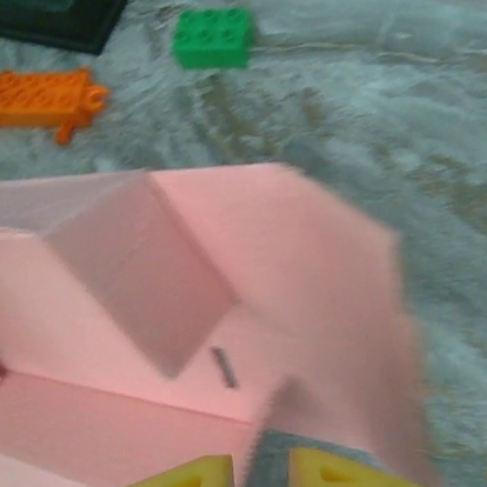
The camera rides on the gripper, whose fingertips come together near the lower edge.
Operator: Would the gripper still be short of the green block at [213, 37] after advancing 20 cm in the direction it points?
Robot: Yes.
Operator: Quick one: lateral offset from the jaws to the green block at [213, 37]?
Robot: Left 2.7 cm.
